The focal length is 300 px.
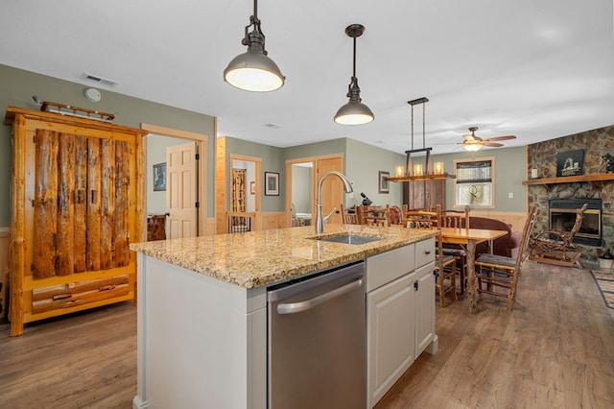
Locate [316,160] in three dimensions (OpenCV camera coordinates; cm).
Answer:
(20, -96, 650)

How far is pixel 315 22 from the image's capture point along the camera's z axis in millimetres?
2168

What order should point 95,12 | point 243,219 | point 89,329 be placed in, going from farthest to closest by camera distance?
point 243,219, point 89,329, point 95,12

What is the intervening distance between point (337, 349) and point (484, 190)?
24.7ft

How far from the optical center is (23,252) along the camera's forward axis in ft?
8.39

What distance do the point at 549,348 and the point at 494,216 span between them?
558 cm

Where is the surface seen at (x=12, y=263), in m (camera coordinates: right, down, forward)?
(-2.56, 0.51, 2.57)

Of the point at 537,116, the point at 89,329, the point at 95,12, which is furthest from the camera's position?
the point at 537,116

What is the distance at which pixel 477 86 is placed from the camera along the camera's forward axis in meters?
3.34

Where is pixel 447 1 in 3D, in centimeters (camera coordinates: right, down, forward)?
(93, -134, 194)

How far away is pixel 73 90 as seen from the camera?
3.21 meters

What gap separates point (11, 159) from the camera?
112 inches

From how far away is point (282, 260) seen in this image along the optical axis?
1.20 metres

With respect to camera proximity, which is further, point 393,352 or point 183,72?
point 183,72

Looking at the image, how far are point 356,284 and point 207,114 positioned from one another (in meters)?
3.93

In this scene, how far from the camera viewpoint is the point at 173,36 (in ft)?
7.69

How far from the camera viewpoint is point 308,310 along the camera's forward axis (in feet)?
3.77

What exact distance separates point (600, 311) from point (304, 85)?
3.92 m

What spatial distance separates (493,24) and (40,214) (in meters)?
4.03

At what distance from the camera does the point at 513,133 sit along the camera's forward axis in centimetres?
556

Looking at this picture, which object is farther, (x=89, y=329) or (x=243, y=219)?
(x=243, y=219)

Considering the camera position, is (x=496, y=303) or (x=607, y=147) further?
(x=607, y=147)

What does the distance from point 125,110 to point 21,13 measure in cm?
155
